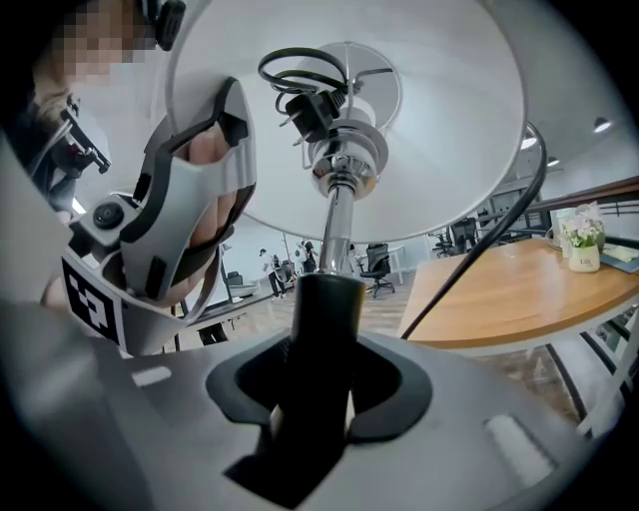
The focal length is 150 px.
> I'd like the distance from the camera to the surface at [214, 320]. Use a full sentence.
In camera coordinates, the surface at [214, 320] has a depth of 90 cm.
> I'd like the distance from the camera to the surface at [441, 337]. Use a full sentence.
In camera coordinates, the surface at [441, 337] has a depth of 27 cm.
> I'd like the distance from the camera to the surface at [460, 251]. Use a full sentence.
In camera coordinates, the surface at [460, 251] has a depth of 213 cm.
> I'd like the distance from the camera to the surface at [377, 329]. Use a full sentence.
In camera coordinates, the surface at [377, 329] has a depth of 172 cm.
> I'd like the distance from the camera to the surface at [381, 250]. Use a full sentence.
In camera coordinates, the surface at [381, 250] has a depth of 295 cm.
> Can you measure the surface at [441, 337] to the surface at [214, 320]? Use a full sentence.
A straight line from the surface at [441, 337] to the surface at [214, 320] would be 124 cm long.
